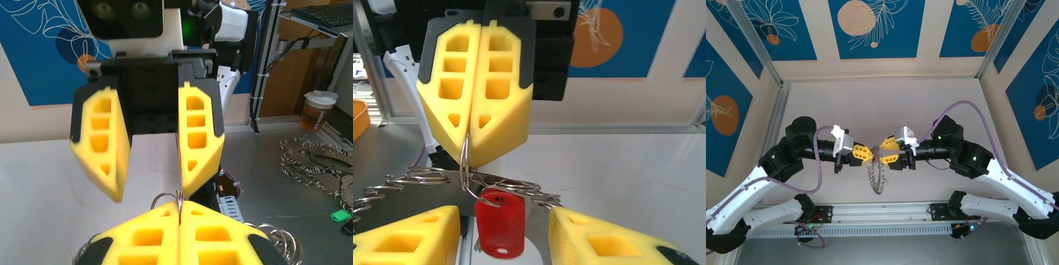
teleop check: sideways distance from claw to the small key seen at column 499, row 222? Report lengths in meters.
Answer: left 0.002 m
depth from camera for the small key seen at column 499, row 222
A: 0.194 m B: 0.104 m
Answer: B
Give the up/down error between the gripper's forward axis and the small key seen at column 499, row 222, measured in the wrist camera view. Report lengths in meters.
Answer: down 0.010 m
